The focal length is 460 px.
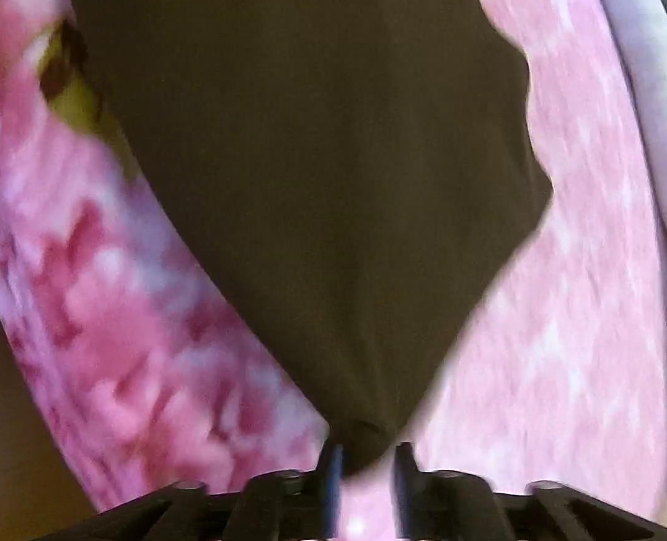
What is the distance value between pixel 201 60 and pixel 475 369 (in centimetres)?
22.6

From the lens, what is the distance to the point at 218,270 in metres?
0.138

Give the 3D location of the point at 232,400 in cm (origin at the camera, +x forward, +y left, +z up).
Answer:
(16.0, 3.7, -4.6)

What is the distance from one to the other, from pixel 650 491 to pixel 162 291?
33.94 inches

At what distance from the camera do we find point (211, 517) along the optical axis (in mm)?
74

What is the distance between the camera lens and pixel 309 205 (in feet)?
0.508

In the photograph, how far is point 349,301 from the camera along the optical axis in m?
0.163

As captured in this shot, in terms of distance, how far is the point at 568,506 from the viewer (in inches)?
2.77

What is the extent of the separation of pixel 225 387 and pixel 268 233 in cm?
5.8

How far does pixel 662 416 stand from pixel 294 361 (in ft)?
2.555

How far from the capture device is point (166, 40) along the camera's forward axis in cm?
12.4

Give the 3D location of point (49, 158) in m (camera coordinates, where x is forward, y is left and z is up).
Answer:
(0.120, 0.086, 0.037)

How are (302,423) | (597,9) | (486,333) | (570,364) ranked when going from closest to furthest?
1. (302,423)
2. (486,333)
3. (570,364)
4. (597,9)

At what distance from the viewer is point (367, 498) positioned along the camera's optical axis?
196 mm

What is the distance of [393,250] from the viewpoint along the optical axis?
0.181 metres

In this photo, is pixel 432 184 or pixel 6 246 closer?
pixel 6 246

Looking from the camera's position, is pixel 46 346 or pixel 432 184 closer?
pixel 46 346

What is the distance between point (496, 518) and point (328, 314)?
0.097 meters

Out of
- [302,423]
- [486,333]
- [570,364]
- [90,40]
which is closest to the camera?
[90,40]

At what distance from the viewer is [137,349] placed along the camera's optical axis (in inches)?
5.57

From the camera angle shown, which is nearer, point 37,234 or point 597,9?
point 37,234

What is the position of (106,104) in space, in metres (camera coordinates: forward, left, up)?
(0.122, 0.068, 0.052)

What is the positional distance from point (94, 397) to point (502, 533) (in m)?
0.125
